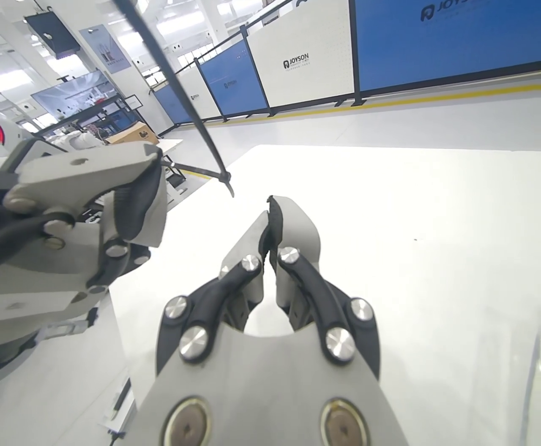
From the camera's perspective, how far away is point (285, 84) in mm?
2493

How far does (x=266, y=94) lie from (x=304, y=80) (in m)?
0.675

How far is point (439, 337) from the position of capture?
180 millimetres

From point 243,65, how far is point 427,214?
323.7cm

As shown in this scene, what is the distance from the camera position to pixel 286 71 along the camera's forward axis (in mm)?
2371

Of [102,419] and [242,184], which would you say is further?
[102,419]

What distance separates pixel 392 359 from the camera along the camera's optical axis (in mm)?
180

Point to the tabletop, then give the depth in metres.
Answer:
[423, 203], 0.287 metres

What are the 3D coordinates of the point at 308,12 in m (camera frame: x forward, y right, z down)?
(1.853, 0.325, -1.970)

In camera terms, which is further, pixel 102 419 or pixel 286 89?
pixel 286 89

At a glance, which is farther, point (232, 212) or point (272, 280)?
point (232, 212)

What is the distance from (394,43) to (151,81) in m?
5.085

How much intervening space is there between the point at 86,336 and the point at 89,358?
0.210 metres

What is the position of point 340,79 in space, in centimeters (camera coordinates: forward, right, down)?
(210.4, 71.7, -148.0)

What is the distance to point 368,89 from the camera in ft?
6.634

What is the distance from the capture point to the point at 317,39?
6.437 feet

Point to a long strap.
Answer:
[187, 102]

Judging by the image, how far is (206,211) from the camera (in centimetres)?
48.7

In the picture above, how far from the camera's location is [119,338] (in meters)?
1.102
